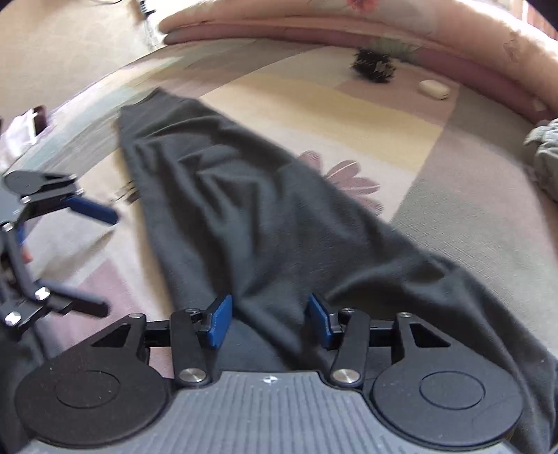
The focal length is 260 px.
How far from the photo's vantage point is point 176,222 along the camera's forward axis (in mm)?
216

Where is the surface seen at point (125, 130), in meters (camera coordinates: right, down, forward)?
(-0.225, -0.170, 0.333)

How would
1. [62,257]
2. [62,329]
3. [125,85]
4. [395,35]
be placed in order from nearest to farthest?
[62,329] < [62,257] < [395,35] < [125,85]

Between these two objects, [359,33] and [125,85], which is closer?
[359,33]

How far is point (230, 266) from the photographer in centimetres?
17.3

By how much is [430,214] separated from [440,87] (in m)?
0.30

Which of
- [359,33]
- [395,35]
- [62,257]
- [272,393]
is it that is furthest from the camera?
[359,33]

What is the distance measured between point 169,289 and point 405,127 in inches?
11.87

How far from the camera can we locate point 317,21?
18.48 inches

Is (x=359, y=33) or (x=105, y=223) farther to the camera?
(x=359, y=33)

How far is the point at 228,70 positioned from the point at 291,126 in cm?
29.4

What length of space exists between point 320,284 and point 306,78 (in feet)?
1.19

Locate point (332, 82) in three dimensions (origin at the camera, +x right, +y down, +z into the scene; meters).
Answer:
(0.099, -0.248, 0.349)

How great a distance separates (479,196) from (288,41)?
2.114ft

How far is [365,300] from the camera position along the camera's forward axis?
0.15 metres

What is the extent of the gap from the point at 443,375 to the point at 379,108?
13.28 inches

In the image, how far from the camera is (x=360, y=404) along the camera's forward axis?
44mm

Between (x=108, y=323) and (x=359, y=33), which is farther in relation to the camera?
(x=359, y=33)

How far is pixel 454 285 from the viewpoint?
5.35 inches

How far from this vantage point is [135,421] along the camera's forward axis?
0.119ft

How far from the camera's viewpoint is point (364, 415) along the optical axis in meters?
0.04

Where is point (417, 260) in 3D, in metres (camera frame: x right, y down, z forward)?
(0.098, 0.014, 0.152)

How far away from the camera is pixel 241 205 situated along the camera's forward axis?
0.670ft
